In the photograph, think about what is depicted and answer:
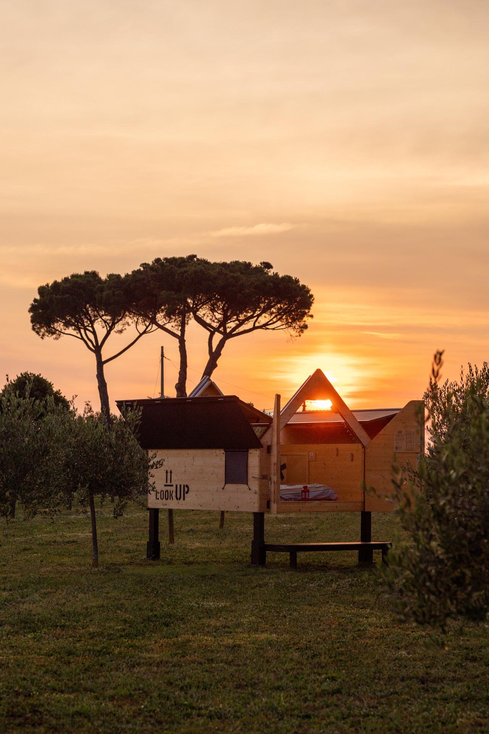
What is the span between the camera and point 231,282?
61.0 metres

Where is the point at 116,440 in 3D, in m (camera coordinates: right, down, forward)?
(-4.83, 2.78, 26.42)

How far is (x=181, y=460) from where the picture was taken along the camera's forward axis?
89.4 ft

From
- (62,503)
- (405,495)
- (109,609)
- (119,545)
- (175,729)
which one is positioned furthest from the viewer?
(119,545)

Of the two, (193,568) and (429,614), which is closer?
(429,614)

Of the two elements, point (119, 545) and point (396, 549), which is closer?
point (396, 549)

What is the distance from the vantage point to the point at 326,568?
26031mm

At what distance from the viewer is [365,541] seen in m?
27.7

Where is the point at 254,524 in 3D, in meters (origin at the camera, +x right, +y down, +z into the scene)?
(0.35, 5.68, 25.23)

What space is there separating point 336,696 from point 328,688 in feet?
0.96

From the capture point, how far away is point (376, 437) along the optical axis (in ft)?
87.9

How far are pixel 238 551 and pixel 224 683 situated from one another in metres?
16.4

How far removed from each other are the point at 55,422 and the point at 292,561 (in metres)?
9.92

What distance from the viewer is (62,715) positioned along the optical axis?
38.9 ft

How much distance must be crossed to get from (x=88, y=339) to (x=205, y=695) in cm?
5651

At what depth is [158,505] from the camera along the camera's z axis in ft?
91.5

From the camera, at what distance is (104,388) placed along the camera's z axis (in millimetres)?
64875

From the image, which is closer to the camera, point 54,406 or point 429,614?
point 429,614

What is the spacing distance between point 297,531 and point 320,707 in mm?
23155

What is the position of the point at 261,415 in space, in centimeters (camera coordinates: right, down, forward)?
(68, 190, 2722)

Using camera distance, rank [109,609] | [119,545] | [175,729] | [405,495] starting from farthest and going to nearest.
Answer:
1. [119,545]
2. [109,609]
3. [175,729]
4. [405,495]

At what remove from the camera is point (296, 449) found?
30.6m

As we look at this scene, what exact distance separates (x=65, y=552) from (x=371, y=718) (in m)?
20.8
